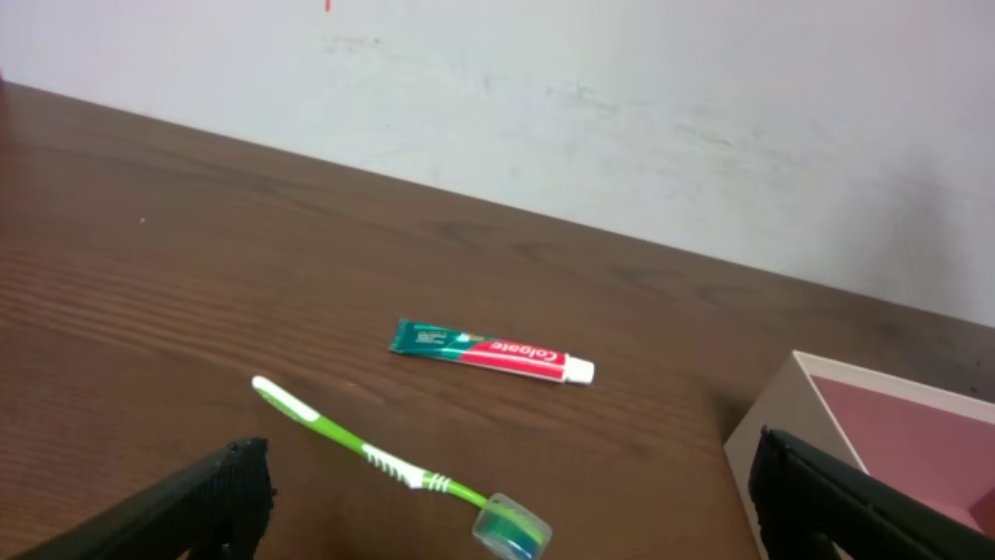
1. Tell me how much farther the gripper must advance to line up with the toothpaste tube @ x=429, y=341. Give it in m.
0.235
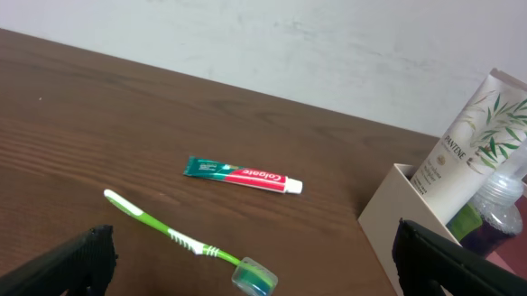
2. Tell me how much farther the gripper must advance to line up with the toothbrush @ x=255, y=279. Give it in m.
0.100
